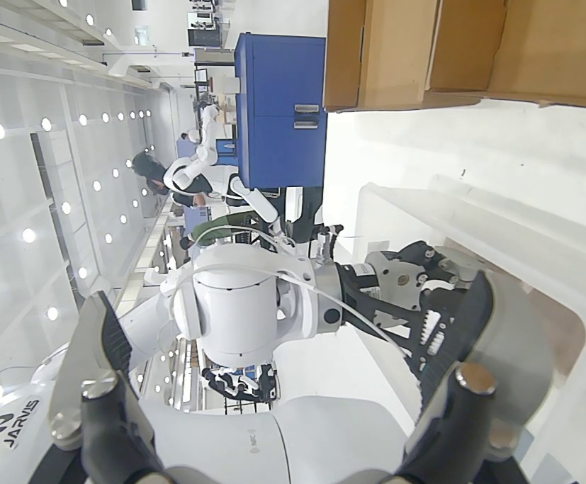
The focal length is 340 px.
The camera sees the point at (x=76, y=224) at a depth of 19.5 feet.
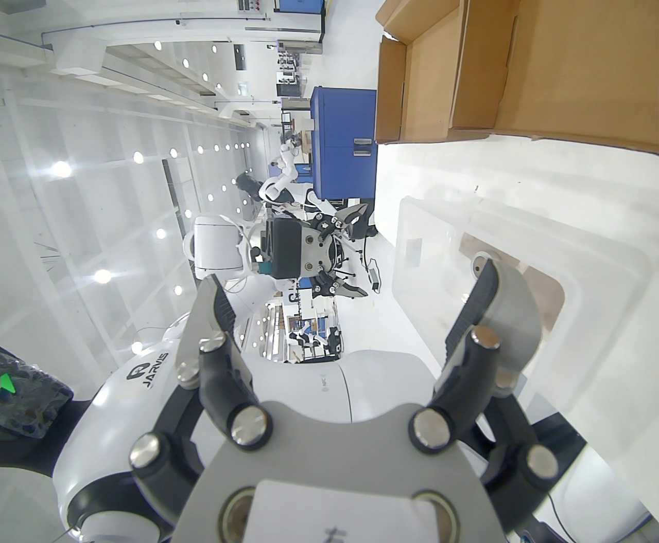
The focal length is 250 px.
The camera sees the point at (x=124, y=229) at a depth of 13.2 feet.
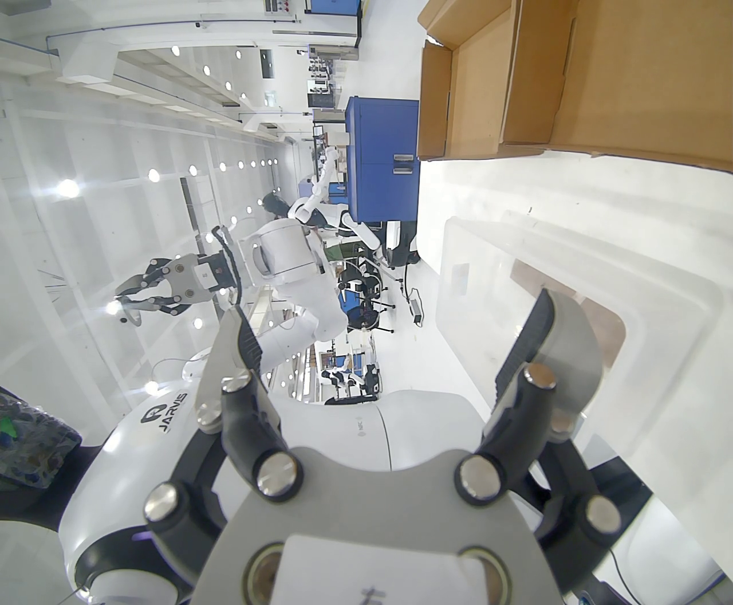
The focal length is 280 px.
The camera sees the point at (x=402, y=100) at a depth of 4.6 feet.
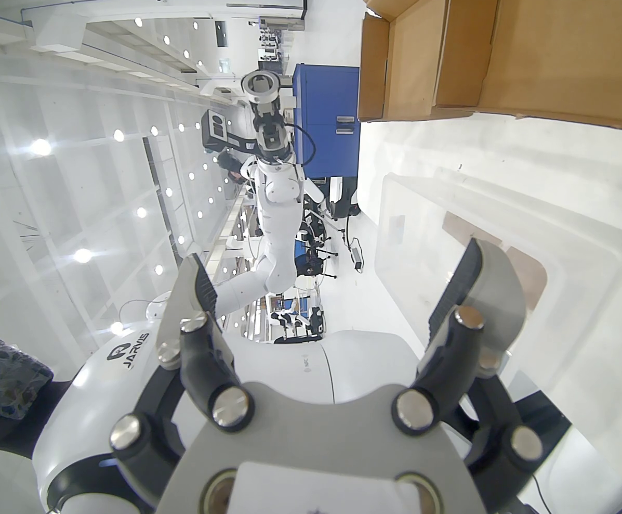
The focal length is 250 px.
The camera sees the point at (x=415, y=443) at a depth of 0.2 feet.
